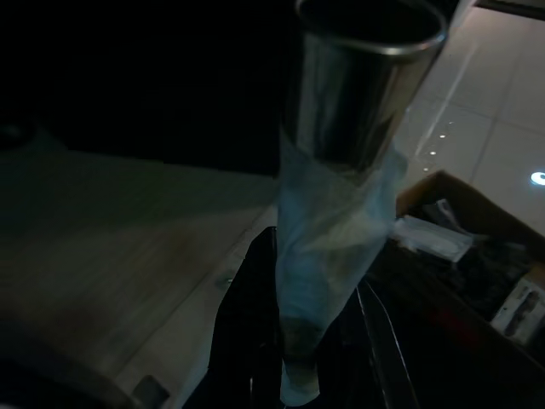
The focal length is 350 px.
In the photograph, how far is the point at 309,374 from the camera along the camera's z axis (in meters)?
0.08

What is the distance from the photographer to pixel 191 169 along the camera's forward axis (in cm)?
97.0

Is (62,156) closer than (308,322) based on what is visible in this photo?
No

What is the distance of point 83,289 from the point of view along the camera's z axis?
0.82 meters

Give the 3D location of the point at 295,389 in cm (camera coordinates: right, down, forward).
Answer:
(0.5, 4.4, 8.2)

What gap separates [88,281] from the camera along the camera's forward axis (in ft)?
2.70

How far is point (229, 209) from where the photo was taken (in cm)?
88.0

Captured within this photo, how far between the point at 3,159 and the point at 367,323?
4.249 feet

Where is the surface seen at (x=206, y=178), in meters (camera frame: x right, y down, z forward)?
(-0.188, -0.069, 0.949)

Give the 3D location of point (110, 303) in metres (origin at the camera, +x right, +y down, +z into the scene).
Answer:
(-0.385, 0.234, 0.807)

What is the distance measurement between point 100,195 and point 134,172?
108 millimetres

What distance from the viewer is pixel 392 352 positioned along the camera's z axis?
0.07 m

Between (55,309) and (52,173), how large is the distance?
0.41 metres

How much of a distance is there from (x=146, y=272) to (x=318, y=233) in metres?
0.84

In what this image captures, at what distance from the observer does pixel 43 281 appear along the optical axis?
826 mm

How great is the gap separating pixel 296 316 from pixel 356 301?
0.02 m

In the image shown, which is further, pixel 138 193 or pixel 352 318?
pixel 138 193

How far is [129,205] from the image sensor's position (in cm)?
90.2

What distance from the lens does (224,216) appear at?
34.20 inches

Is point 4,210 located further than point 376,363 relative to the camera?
Yes
